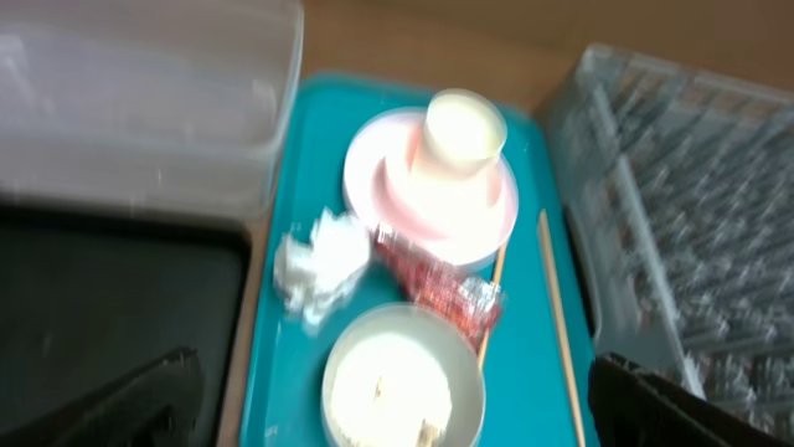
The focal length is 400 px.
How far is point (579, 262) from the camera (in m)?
0.412
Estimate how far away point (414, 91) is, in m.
0.485
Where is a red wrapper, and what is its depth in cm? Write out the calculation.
Position in the image: (464, 298)
Opposite edges: (375, 233), (495, 324)
Span in the image = sqrt((495 - 375)^2 + (324 - 233)^2) = 151 px
Real span: about 13.1 cm
Distance = focal length * real span / span in the image = 400 * 13.1 / 151 = 34.7 cm
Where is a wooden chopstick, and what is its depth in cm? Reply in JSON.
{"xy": [547, 248], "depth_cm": 43.1}
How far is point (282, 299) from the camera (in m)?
0.337
